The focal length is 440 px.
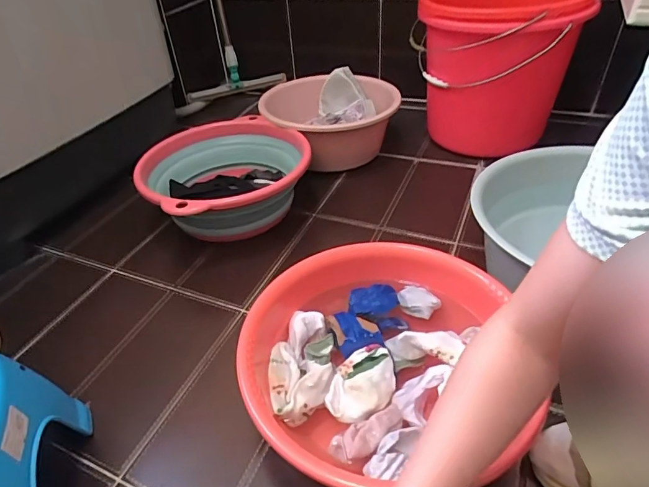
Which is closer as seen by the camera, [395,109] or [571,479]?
[571,479]

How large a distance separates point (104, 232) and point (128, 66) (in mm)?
376

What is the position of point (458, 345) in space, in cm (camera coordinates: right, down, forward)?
(17.4, 13.3, 58.2)

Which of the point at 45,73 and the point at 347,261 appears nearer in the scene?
the point at 347,261

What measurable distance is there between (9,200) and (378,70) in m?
0.97

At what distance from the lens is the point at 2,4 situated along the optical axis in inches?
29.16

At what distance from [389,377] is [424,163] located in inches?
26.41

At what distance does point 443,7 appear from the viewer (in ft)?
3.00

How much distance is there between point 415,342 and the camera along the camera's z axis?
60.3 cm

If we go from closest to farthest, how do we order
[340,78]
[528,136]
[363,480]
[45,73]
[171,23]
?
[363,480], [45,73], [528,136], [340,78], [171,23]

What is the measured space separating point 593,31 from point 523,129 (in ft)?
1.01

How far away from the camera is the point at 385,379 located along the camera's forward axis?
1.804ft

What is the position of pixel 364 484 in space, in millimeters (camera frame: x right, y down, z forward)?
(37, 225, 412)

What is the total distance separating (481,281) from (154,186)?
0.72 metres

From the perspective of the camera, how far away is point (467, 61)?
0.92 m

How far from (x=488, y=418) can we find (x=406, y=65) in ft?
3.85

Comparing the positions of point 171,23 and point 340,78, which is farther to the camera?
point 171,23

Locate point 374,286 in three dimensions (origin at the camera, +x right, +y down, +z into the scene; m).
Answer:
(0.075, 0.065, 0.671)

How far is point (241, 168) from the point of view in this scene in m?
1.05

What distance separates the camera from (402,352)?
598 millimetres

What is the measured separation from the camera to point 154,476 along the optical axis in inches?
21.07

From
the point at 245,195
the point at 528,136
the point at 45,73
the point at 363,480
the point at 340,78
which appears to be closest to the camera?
the point at 363,480

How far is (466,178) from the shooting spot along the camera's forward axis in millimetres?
1040
